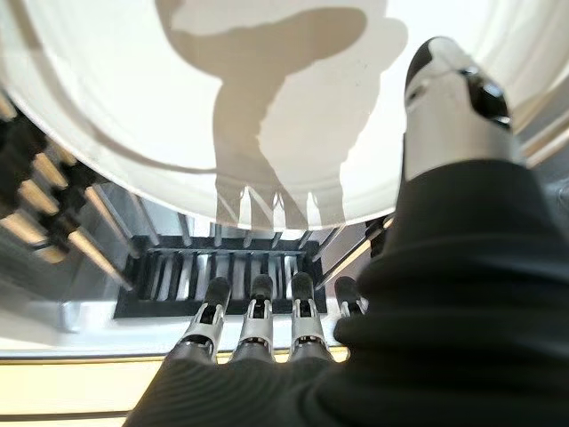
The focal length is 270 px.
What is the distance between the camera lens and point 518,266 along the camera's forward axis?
0.045m

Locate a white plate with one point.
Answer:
(267, 89)
